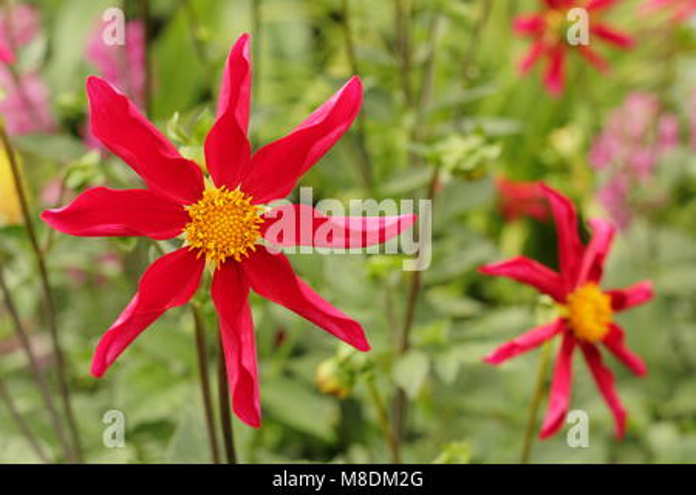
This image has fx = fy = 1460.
Operator: Give me the depth of the red dahlia flower seen at <212, 220>. (Unit: inches)
Robot: 14.2 inches
Operator: How much is the width of the yellow florets seen at <223, 225> in inches?
Robot: 0.7 inches
Operator: how long is the red petal seen at <238, 342>
(Unit: inches)
Robot: 1.6 inches
Operator: Width across the red dahlia flower seen at <212, 220>, please. (Unit: inches)
Robot: 3.6 inches
Operator: The green stem seen at <204, 381> — depth in inches?
Robot: 15.4 inches
Operator: what is distance of the red petal seen at <238, 342> to the camera
(Unit: inches)
Robot: 13.9 inches
